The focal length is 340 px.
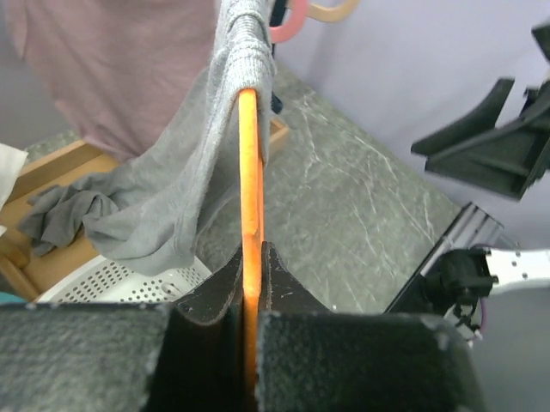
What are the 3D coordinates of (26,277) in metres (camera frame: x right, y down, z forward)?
(-0.388, 0.109, 0.522)

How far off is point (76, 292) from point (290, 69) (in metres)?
0.802

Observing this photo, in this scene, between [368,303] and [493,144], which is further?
[368,303]

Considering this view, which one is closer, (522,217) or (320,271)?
(320,271)

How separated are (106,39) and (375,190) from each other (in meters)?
0.608

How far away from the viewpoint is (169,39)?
0.360 metres

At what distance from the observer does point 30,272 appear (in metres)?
0.533

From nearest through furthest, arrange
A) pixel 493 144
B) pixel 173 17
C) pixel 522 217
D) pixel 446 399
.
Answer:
1. pixel 446 399
2. pixel 493 144
3. pixel 173 17
4. pixel 522 217

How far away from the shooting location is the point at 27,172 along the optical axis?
574 millimetres

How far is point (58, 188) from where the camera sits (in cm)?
55.9

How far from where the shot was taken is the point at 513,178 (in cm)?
28.4

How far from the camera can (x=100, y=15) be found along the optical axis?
0.335 meters

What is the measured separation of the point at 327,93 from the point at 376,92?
0.506ft

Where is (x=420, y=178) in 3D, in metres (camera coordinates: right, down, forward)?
(0.364, -0.075, 0.831)

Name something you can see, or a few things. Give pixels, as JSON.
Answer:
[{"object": "orange hanger", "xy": [250, 163]}]

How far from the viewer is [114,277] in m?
0.538

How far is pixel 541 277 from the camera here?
502mm

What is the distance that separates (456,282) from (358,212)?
9.81 inches
